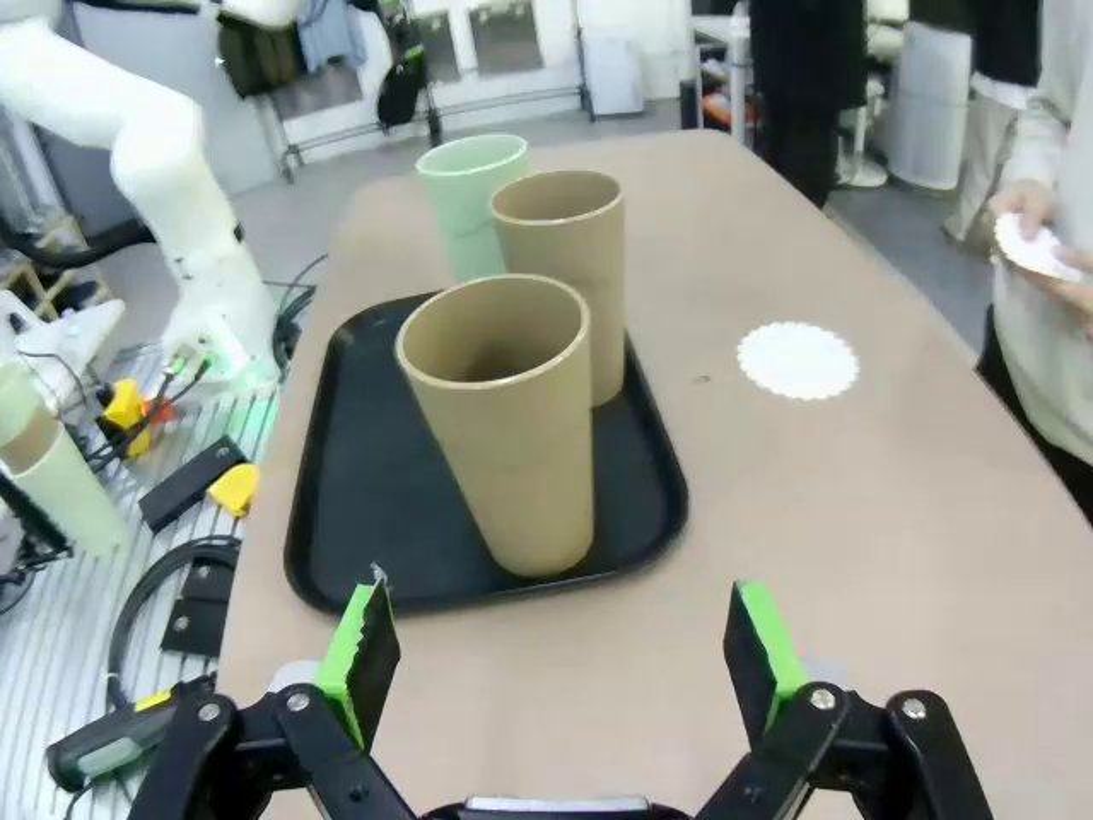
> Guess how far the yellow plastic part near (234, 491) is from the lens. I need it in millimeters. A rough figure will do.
622
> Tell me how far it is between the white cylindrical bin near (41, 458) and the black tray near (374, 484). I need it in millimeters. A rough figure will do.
413
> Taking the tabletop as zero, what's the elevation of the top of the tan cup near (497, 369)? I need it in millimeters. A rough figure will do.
160
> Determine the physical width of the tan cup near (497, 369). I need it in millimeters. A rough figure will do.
73
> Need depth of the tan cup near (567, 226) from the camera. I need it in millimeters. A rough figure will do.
337
